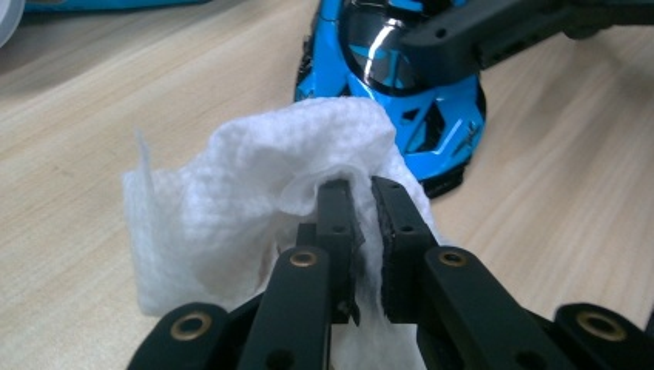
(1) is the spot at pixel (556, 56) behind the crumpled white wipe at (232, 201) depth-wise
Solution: Yep
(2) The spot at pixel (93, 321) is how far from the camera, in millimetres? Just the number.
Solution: 94
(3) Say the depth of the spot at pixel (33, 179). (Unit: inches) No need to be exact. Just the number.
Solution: 4
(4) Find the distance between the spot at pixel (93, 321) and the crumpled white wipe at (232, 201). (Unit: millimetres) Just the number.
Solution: 56
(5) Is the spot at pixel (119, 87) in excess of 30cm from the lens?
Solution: Nope
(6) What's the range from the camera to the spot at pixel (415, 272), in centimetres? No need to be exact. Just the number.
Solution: 7
